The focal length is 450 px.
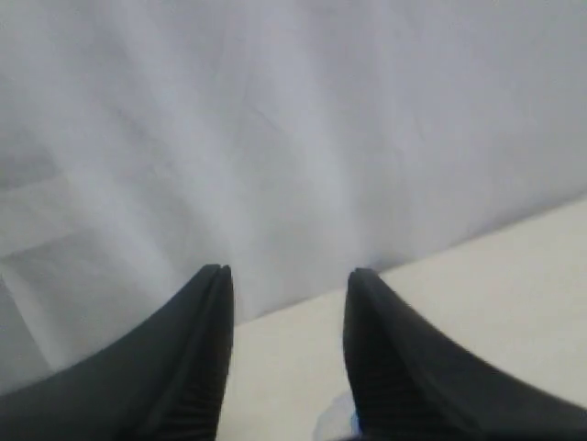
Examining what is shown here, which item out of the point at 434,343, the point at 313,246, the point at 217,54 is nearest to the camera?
the point at 434,343

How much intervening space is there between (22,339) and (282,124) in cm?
43.7

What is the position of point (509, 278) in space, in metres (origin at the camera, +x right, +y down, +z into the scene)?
(0.317, 0.115, 0.664)

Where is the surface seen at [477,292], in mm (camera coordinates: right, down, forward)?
(266, 133, 652)

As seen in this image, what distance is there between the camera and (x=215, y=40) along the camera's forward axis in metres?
0.525

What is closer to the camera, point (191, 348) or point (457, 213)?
point (191, 348)

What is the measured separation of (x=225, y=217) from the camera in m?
0.607

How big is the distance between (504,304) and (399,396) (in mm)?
622

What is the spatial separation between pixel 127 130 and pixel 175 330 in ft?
1.620

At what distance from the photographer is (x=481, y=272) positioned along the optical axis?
69.0 cm

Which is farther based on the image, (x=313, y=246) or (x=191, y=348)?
(x=313, y=246)

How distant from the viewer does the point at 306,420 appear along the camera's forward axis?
0.523m

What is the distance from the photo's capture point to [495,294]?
0.641m

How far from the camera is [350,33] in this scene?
547mm

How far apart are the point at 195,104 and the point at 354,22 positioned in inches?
8.40

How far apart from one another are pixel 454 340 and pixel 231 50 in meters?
0.455

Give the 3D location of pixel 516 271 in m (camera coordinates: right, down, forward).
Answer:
(0.333, 0.106, 0.674)

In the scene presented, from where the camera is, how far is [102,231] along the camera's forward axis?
56.6 cm

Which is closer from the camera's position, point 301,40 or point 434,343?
point 434,343

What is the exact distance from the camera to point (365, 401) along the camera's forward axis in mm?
97

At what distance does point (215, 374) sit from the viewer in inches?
4.25

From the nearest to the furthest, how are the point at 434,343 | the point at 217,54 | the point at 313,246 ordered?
the point at 434,343
the point at 217,54
the point at 313,246

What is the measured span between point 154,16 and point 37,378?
1.640 ft
